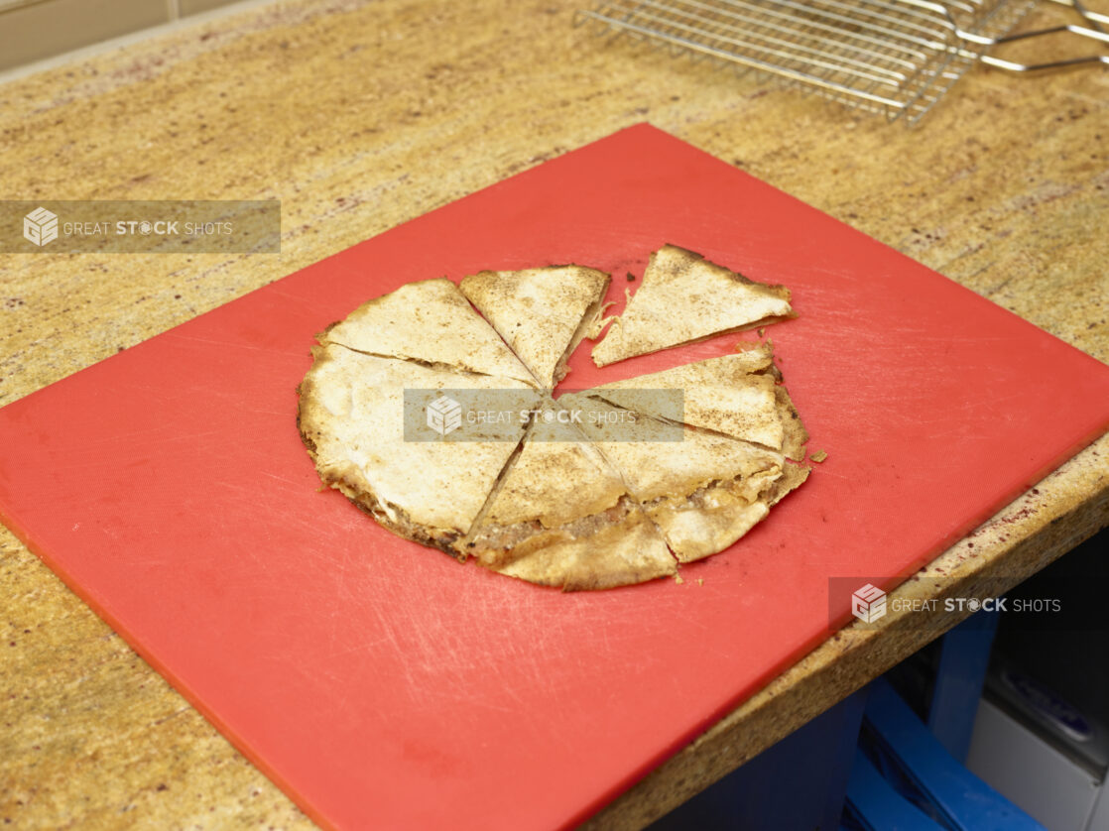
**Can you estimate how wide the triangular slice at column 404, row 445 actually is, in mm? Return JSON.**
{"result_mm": 119}

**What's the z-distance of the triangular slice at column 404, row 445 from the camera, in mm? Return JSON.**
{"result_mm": 928}

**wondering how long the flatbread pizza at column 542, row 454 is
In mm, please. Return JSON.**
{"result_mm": 283}

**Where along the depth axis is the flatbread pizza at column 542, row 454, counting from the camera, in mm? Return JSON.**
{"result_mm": 933}

